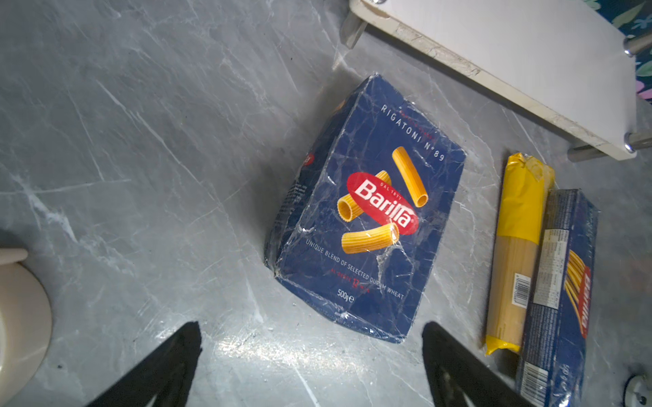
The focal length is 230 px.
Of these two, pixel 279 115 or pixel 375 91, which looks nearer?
pixel 375 91

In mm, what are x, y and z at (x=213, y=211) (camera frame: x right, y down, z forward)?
(-100, 6, 230)

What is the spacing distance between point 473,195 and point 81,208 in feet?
1.494

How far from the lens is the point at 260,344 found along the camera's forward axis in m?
0.231

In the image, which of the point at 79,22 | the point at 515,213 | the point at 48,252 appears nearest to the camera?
the point at 48,252

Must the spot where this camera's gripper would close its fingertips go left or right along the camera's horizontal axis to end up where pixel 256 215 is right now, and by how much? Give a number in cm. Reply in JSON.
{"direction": "left", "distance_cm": 5.9}

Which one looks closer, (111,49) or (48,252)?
(48,252)

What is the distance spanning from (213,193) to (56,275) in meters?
0.138

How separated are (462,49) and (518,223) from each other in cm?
22.7

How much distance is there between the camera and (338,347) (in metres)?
0.254

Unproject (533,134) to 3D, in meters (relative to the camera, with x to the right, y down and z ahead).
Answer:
(0.373, -0.113, 0.384)

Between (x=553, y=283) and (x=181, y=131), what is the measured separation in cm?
46.4

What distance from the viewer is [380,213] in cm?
21.3

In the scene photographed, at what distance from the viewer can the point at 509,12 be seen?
0.957 feet

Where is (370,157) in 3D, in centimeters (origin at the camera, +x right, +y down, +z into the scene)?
(5.3, -4.2, 21.2)

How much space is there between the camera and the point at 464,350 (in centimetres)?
7.5

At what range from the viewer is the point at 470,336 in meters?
0.305

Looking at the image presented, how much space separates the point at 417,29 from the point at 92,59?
1.057ft

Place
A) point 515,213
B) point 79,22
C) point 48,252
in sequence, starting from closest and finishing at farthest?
point 48,252 < point 79,22 < point 515,213

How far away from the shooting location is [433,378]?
0.292ft

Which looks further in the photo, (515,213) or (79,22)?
(515,213)

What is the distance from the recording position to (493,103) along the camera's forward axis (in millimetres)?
361

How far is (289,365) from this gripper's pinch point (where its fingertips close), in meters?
0.179

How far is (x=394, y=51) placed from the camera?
12.33 inches

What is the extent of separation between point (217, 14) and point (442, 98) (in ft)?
1.011

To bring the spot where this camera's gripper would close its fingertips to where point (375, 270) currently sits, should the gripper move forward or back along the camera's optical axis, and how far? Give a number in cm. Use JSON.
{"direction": "forward", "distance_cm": 11.9}

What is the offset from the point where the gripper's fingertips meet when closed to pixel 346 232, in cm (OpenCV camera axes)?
(3.1, -2.8, 11.0)
